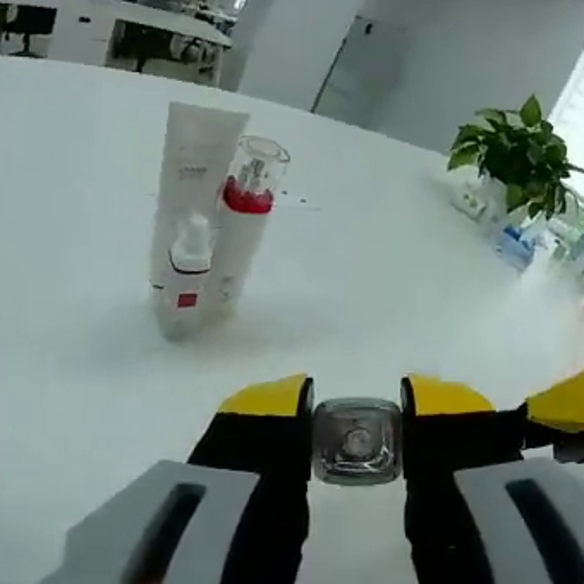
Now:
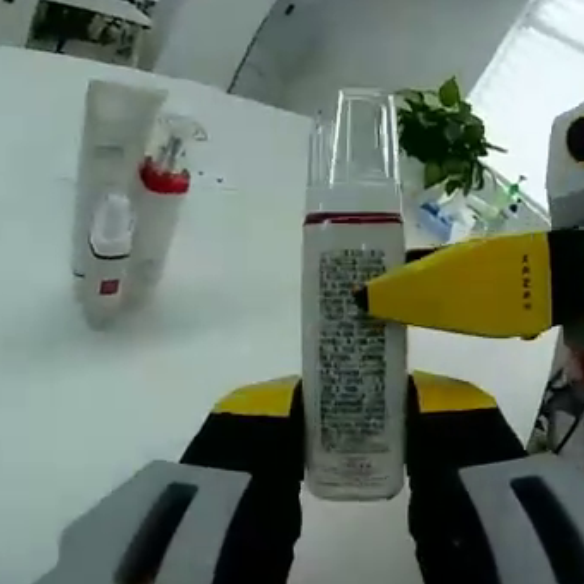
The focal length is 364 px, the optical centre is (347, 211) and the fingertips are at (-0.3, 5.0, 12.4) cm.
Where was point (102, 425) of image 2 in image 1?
[167, 430]
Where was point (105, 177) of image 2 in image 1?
[187, 196]
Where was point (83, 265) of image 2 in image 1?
[162, 278]
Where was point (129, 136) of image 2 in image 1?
[211, 158]
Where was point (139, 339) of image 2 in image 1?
[217, 351]
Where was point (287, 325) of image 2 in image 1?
[373, 347]
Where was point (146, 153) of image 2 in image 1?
[229, 174]
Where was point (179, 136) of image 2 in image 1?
[261, 158]
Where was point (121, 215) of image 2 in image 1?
[202, 233]
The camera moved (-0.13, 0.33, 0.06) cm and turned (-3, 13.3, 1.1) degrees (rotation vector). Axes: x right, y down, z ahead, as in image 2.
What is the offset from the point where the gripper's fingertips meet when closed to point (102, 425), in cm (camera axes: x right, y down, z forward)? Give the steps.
Match in image 1: (167, 430)
Lens distortion: too large to triangulate
Estimated depth: about 17.0 cm
Right of the camera: about -16.5 cm
Down from the camera: about 14.3 cm
Offset = (right, down, depth) - fingertips = (-16.5, 14.3, 17.0) - (-0.3, 5.0, 12.4) = (-16.2, 9.3, 4.6) cm
Between the fingers? no
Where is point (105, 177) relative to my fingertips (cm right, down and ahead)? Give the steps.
Match in image 1: (187, 196)
Lens distortion: too large to triangulate
Estimated depth: about 20.3 cm
Right of the camera: about -16.2 cm
Down from the camera: about -2.3 cm
Offset = (right, down, depth) - fingertips = (-16.2, -2.3, 20.3) - (-0.3, 5.0, 12.4) = (-15.9, -7.3, 7.9) cm
Between the fingers? no
